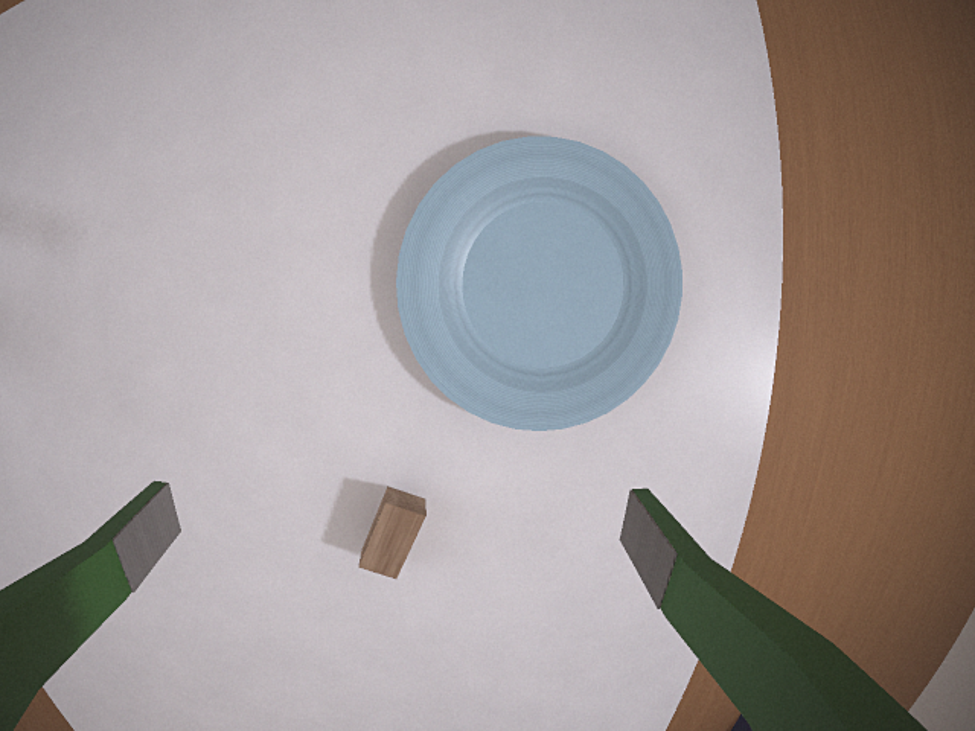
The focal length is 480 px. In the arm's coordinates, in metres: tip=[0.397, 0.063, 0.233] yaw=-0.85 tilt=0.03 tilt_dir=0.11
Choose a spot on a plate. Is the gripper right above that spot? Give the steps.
Plate: pixel (540, 284)
Spot straight below the gripper: (414, 341)
Gap right in the picture ≈ 0.087 m
Gap up in the picture ≈ 0.038 m
Picture right, in the arm's axes = (cos(yaw), sin(yaw)) = (cos(-0.85), sin(-0.85)) = (0.660, -0.751)
Picture up, in the arm's axes = (-sin(yaw), cos(yaw)) = (0.751, 0.660)
Move = gap right × picture right + gap up × picture up = 0.087 × (0.660, -0.751) + 0.038 × (0.751, 0.660) = (0.086, -0.040) m
Goal = tip + move = (0.397, 0.063) + (0.086, -0.040) = (0.483, 0.023) m
Distance to move = √(0.086² + (-0.040)²) = 0.095 m
Lined up (within 0.02 m)? 0.095 ≥ 0.02, so no
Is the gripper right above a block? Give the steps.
Block: pixel (393, 532)
Spot straight below the gripper: (414, 341)
Gap right in the picture ≈ -0.017 m
Gap up in the picture ≈ -0.142 m
Picture right, in the arm's axes = (cos(yaw), sin(yaw)) = (cos(-0.85), sin(-0.85)) = (0.660, -0.751)
Picture up, in the arm's axes = (-sin(yaw), cos(yaw)) = (0.751, 0.660)
Move = gap right × picture right + gap up × picture up = -0.017 × (0.660, -0.751) + (-0.142) × (0.751, 0.660) = (-0.118, -0.081) m
Goal = tip + move = (0.397, 0.063) + (-0.118, -0.081) = (0.279, -0.018) m
Distance to move = √((-0.118)² + (-0.081)²) = 0.143 m
Lined up (within 0.02 m)? 0.143 ≥ 0.02, so no
